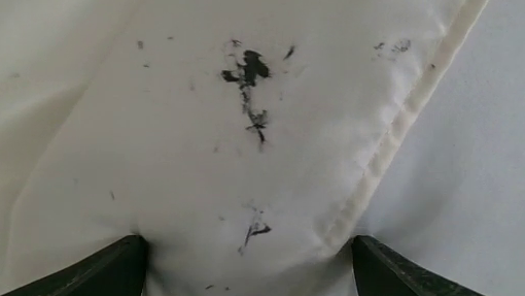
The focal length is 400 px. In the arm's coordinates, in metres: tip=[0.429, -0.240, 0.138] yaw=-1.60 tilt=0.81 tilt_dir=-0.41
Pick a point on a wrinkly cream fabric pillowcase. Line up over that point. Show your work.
Wrinkly cream fabric pillowcase: pixel (235, 132)
Going straight down, the gripper lands at: (248, 243)
Gap right in the image ≈ -0.003 m
Gap up in the image ≈ 0.040 m
Image right, in the arm's axes = (cos(yaw), sin(yaw)) = (cos(-1.60), sin(-1.60)) = (-0.029, -1.000)
Image up, in the arm's axes = (-sin(yaw), cos(yaw)) = (1.000, -0.029)
Move = gap right · image right + gap up · image up = -0.003 · (-0.029, -1.000) + 0.040 · (1.000, -0.029) = (0.040, 0.002) m
Goal = tip + move = (0.429, -0.240) + (0.040, 0.002) = (0.469, -0.238) m
Distance to move = √(0.040² + 0.002²) = 0.040 m
Lined up before moving (within 0.02 m)? 0.040 ≥ 0.02, so no
